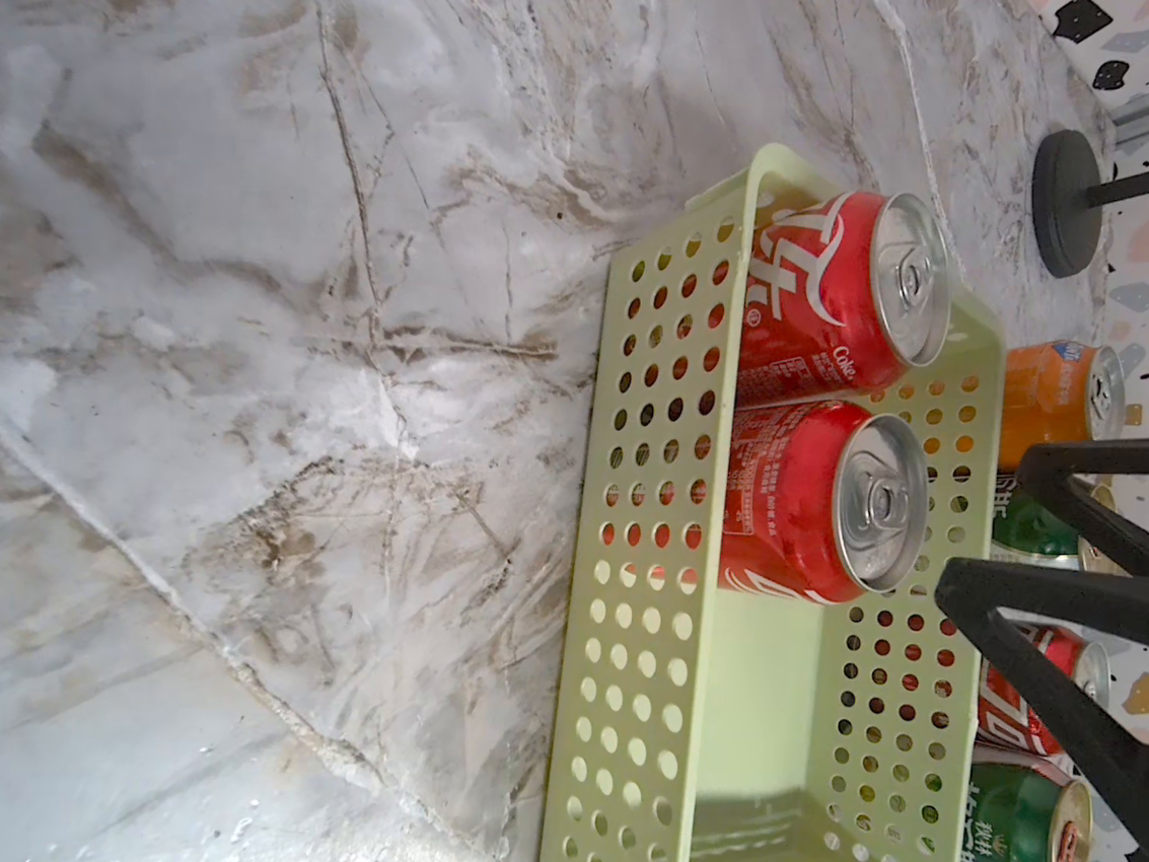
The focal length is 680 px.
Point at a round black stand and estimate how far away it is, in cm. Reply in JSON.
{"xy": [1065, 160], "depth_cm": 56.6}
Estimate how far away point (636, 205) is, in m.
0.314
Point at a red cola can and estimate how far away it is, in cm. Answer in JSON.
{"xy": [829, 464], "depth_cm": 21.2}
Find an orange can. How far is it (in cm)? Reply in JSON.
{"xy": [1065, 380], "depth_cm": 34.0}
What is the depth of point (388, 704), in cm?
25.1
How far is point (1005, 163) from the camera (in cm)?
53.4
